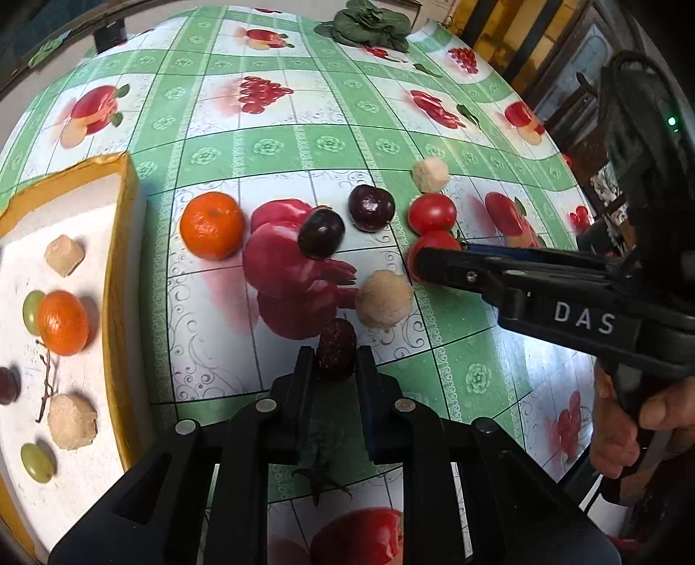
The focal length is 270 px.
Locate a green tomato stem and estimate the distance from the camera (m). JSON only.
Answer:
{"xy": [320, 476], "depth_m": 0.107}

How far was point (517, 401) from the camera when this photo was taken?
0.464 ft

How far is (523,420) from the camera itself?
13.7 centimetres

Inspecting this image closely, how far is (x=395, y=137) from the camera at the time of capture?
0.216 meters

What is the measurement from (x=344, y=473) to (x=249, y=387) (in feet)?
0.212

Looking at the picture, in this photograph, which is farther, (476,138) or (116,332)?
(476,138)

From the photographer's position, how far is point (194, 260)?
0.137m

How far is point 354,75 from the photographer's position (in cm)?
26.3

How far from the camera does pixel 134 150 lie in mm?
160

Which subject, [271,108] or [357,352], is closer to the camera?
[357,352]

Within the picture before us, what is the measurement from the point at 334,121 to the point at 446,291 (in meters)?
0.173

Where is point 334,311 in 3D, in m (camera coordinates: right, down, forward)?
(0.000, 0.014, 0.142)

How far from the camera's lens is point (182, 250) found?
0.450 ft

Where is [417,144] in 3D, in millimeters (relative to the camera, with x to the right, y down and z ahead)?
(78, -133, 220)

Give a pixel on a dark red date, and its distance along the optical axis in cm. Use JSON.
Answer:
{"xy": [335, 354], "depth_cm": 11.4}

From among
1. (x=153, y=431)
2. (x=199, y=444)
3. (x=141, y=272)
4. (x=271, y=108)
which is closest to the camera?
(x=199, y=444)

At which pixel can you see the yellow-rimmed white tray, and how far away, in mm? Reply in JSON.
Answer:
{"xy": [119, 243], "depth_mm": 94}

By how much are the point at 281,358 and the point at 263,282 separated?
42 mm

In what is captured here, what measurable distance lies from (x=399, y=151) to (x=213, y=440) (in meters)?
0.237

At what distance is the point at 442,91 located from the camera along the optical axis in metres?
0.307
